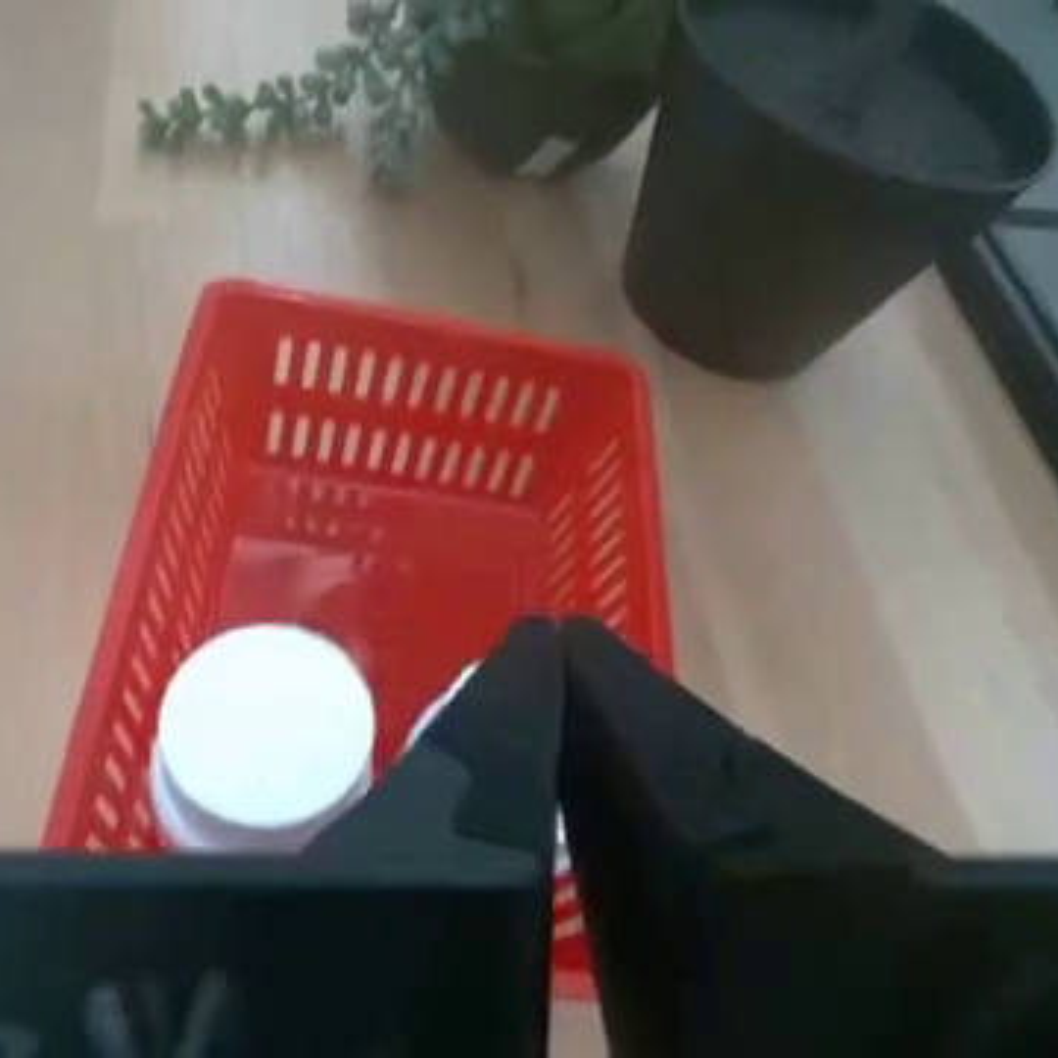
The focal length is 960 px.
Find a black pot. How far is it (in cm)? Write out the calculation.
Position in the image: (786, 224)
Edge pixels: (649, 152), (989, 223)
Apparent size = sqrt((989 - 649)^2 + (223 - 152)^2) = 347 px
True size: about 10.1 cm
Depth = focal length * true size / apparent size = 960 * 10.1 / 347 = 27.9 cm
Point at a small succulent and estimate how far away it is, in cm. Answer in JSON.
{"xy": [380, 69], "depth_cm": 34.8}
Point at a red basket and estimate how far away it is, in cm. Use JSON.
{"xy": [398, 489], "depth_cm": 27.6}
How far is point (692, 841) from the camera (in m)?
0.06
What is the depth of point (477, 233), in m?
0.35
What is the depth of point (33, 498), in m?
0.25
